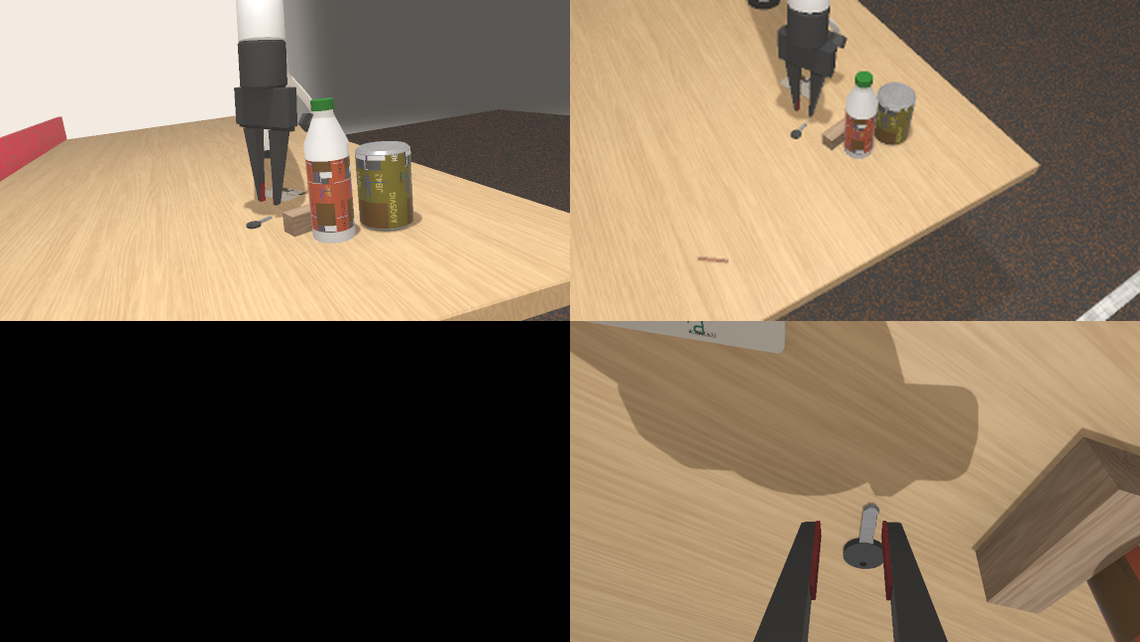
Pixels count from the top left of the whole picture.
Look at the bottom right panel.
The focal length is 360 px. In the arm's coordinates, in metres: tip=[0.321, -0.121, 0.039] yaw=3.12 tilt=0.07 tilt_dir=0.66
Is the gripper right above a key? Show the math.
Key: pixel (865, 544)
Where the gripper would land: (854, 490)
Gap right in the picture ~ 0.007 m
Gap up in the picture ~ -0.034 m
Picture right, in the arm's axes = (cos(yaw), sin(yaw)) = (cos(3.12), sin(3.12)) = (-1.000, 0.022)
Picture up, in the arm's axes = (-sin(yaw), cos(yaw)) = (-0.022, -1.000)
Move = gap right * picture right + gap up * picture up = 0.007 * (-1.000, 0.022) + (-0.034) * (-0.022, -1.000) = (-0.006, 0.034) m
Goal = tip + move = (0.321, -0.121) + (-0.006, 0.034) = (0.315, -0.087) m
Length of the move = sqrt((-0.006)**2 + 0.034**2) = 0.035 m
Lined up (within 0.02 m)? 0.035 >= 0.02, so no
